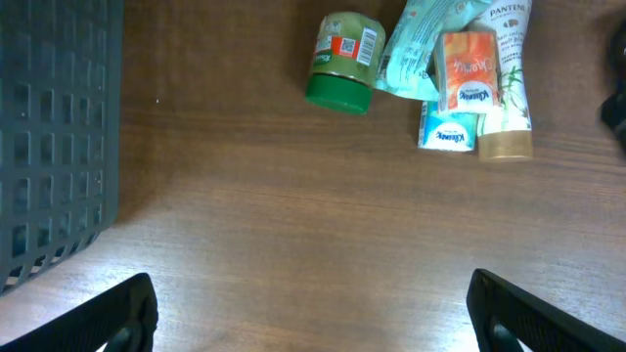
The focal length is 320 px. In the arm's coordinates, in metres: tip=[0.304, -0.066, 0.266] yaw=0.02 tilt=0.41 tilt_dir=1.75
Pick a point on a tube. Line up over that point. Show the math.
Tube: at (507, 79)
Where the gripper would land: (329, 194)
Error right in the image ≈ 0.171 m
Error up in the image ≈ 0.119 m
Image right, in the arm's axes = (cos(yaw), sin(yaw)) = (cos(0.02), sin(0.02)) = (1.000, 0.020)
Image up, in the arm's axes = (-sin(yaw), cos(yaw)) = (-0.020, 1.000)
Move = error right × image right + error up × image up = 0.171 × (1.000, 0.020) + 0.119 × (-0.020, 1.000) = (0.169, 0.122) m
New position = tip + move = (0.304, -0.066) + (0.169, 0.122) = (0.473, 0.056) m
Length of the move = √(0.169² + 0.122²) = 0.208 m
Lined up before moving (within 0.02 m)? 0.208 ≥ 0.02, so no
